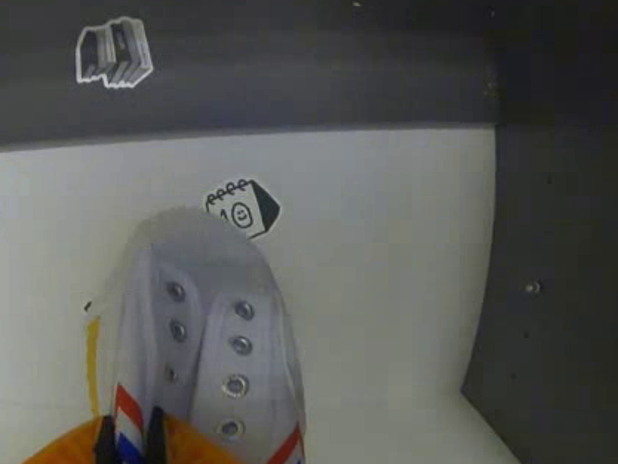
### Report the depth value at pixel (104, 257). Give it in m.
It's about 0.249 m away.

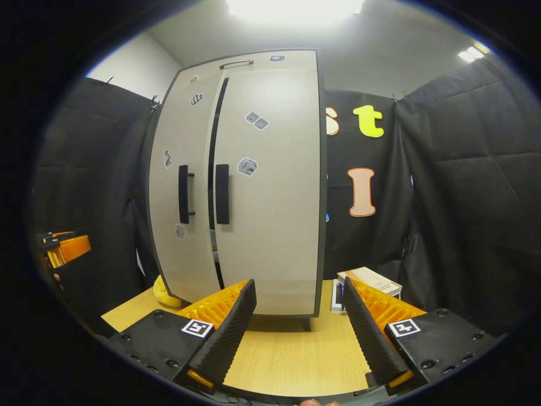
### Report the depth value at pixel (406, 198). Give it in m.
It's about 0.829 m away.

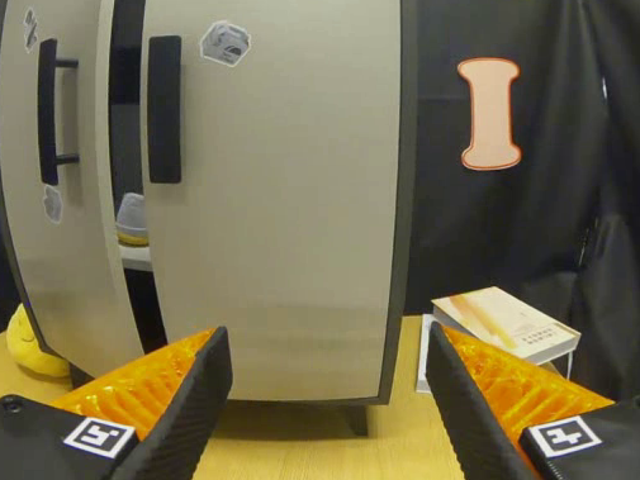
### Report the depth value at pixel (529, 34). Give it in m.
It's about 0.808 m away.

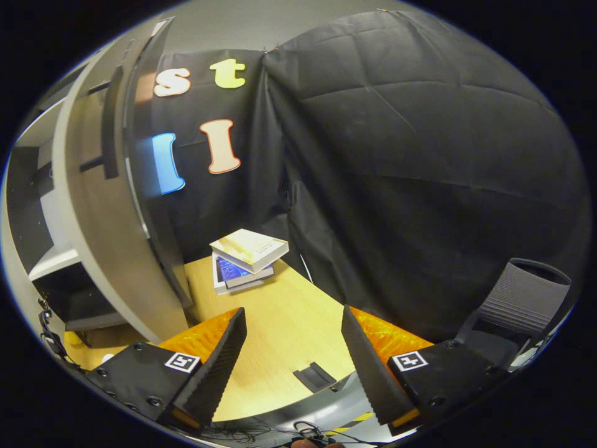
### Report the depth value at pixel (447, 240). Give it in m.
It's about 0.486 m away.

